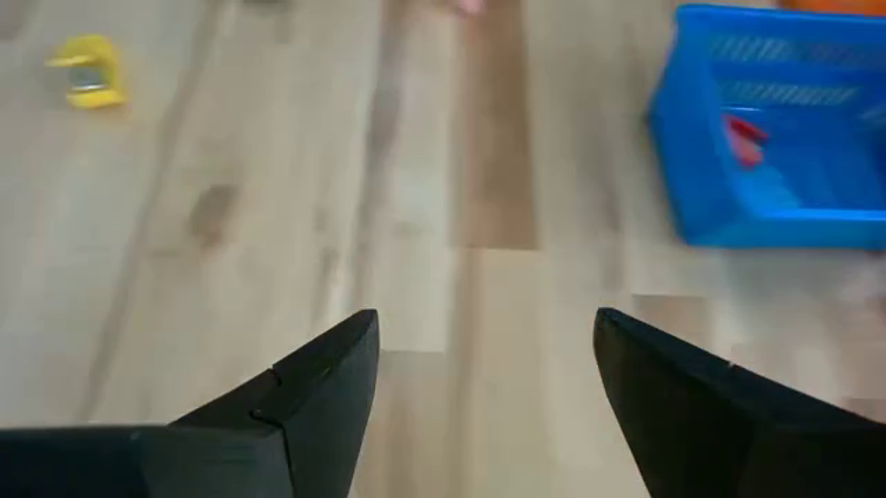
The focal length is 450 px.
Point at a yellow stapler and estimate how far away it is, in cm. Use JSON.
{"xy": [85, 72], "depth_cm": 20.8}
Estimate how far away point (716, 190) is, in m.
0.19
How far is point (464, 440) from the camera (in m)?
0.18
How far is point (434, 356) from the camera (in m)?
0.19
